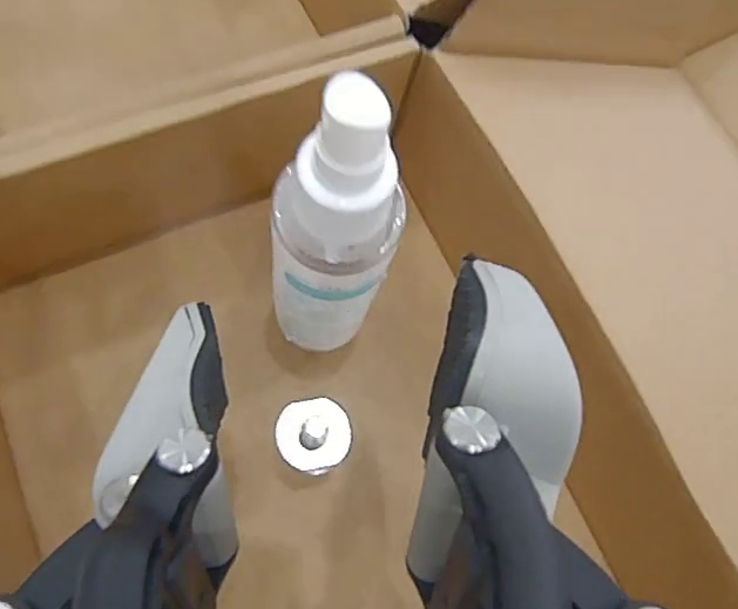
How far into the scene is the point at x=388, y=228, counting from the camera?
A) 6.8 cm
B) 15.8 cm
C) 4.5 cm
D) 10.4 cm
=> B
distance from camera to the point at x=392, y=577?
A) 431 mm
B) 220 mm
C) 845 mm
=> B
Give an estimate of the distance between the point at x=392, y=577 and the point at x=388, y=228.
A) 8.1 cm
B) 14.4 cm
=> B
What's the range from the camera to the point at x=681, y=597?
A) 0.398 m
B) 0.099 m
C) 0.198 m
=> C
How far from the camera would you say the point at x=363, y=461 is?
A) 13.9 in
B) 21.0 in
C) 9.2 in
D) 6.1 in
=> C
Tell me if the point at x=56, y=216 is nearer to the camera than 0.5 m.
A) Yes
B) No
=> A
